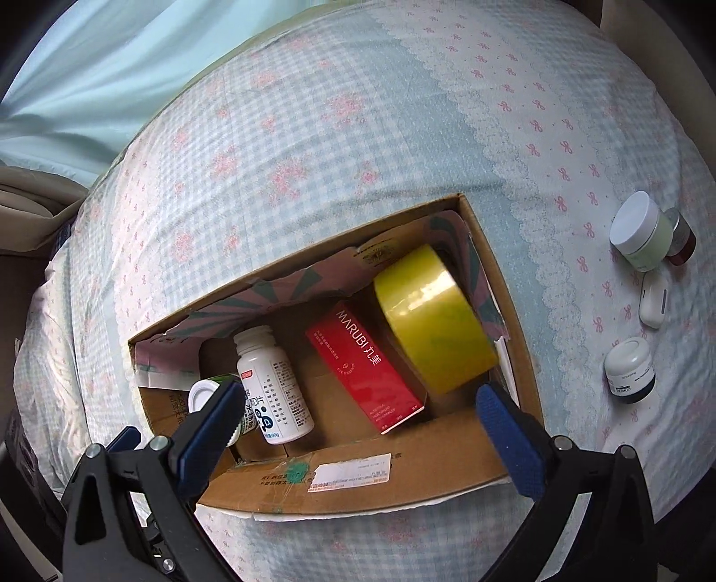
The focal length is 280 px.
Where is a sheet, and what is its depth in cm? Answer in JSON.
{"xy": [369, 112], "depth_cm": 24.3}
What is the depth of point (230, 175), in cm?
28.6
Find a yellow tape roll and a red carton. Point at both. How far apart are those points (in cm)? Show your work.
Yellow tape roll: at (433, 322), depth ~ 14.2 cm
Red carton: at (339, 336), depth ~ 20.8 cm
Difference in the image plane ~ 5.7 cm
Depth difference = 20.8 - 14.2 = 6.6 cm
Distance = sqrt(difference in the image plane**2 + depth difference**2) = sqrt(5.7**2 + 6.6**2) = 8.7 cm
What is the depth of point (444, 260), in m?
0.222
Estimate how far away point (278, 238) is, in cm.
26.5
